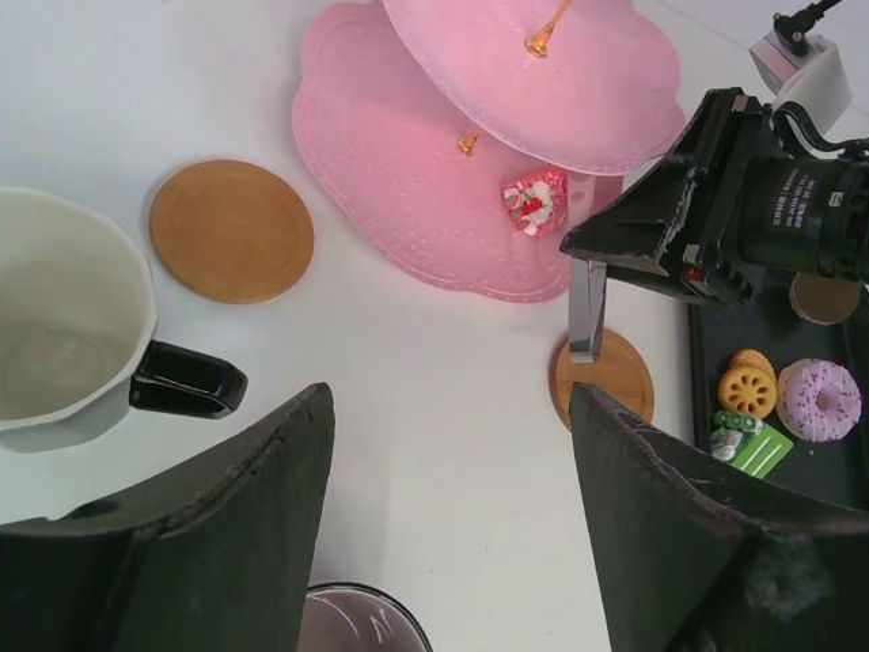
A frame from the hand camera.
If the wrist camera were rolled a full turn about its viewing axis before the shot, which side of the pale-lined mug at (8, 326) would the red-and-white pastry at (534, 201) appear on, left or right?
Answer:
right
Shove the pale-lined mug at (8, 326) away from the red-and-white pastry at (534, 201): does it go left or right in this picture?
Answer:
left
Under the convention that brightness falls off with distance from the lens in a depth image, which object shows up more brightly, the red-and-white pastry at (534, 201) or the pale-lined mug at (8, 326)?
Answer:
the pale-lined mug
